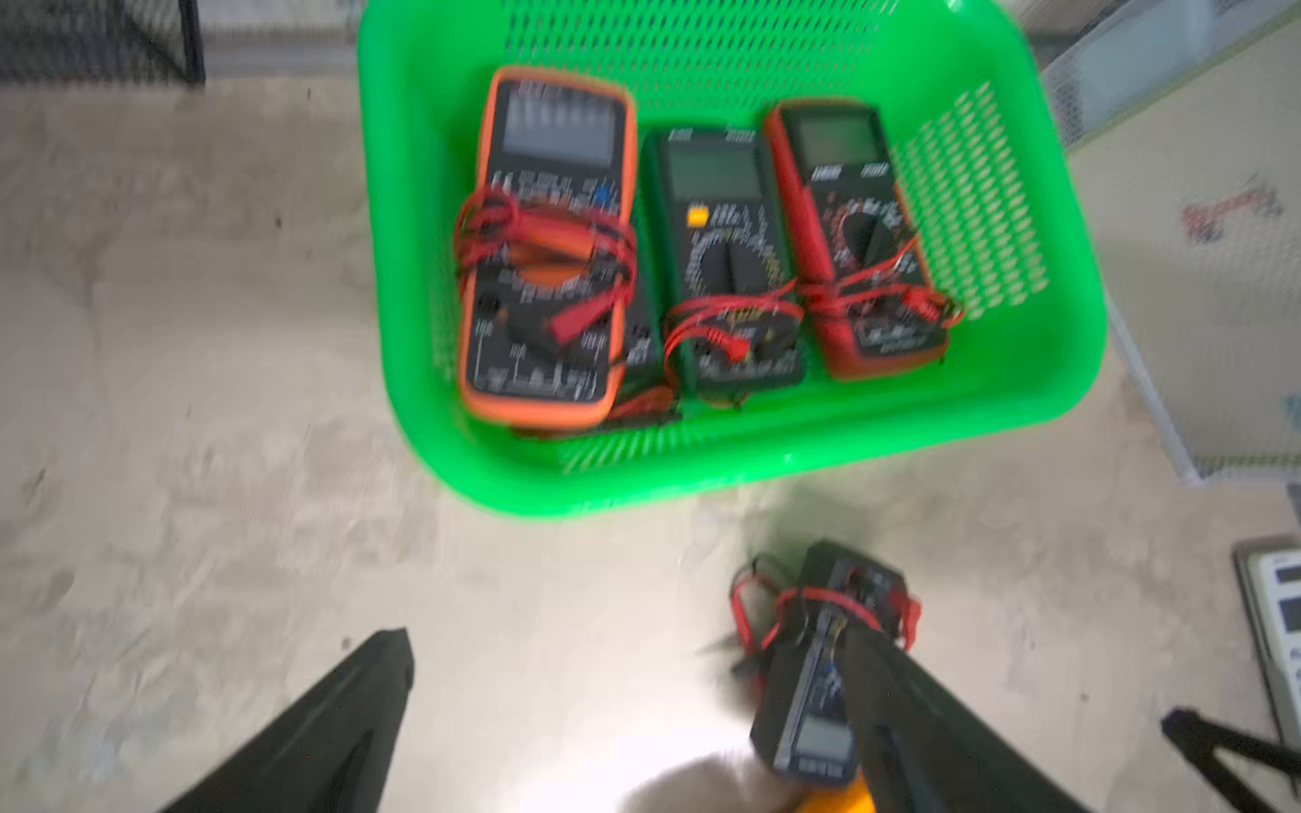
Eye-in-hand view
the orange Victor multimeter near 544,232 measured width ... 83 millimeters
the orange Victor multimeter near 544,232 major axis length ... 168 millimeters
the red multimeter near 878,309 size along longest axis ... 185 millimeters
